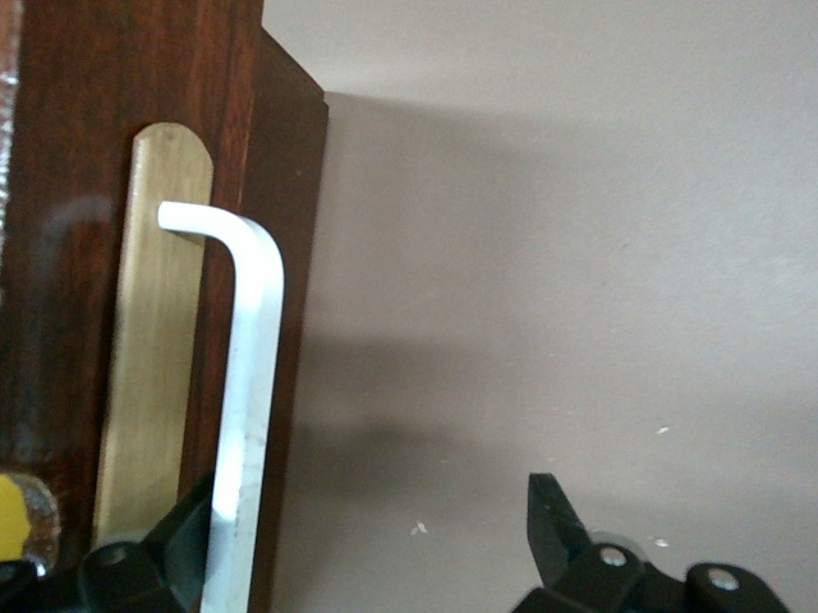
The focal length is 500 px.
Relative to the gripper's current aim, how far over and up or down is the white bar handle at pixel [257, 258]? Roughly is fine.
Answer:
Move 3 cm to the left and 8 cm up to align with the white bar handle at pixel [257, 258].
